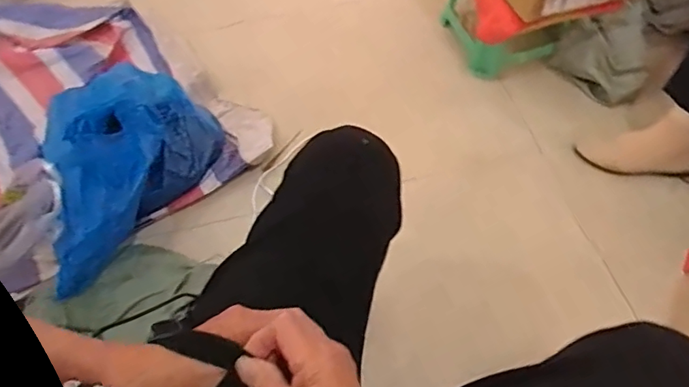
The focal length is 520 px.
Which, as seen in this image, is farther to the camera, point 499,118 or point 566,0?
point 499,118

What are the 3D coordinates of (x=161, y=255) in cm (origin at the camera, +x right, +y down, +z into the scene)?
(-35.2, 11.9, 100.0)

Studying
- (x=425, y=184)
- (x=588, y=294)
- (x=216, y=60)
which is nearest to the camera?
(x=588, y=294)

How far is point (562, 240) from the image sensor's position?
98.3cm

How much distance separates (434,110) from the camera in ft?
3.59

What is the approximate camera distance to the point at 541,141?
109.9 centimetres

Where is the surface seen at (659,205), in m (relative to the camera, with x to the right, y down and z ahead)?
(0.625, 0.024, 1.029)

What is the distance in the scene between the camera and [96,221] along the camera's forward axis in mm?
953

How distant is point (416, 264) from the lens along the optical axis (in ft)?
3.28

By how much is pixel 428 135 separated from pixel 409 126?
1.76 inches

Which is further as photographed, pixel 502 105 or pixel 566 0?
pixel 502 105

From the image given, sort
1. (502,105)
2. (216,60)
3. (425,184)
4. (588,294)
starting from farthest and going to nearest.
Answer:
(216,60)
(502,105)
(425,184)
(588,294)

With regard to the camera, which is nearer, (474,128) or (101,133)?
(101,133)

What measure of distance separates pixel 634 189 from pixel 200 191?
0.89 meters

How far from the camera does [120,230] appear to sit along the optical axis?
38.26 inches

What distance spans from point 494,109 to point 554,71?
0.22 m

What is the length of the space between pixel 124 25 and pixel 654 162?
1318 millimetres

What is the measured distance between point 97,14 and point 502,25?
107.7 cm

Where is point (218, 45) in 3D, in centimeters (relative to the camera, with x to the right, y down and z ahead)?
(-33.7, -39.9, 139.6)

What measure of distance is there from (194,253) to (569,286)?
0.73 m

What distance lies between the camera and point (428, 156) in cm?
105.0

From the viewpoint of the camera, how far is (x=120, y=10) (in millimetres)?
1391

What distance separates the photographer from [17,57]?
53.00 inches
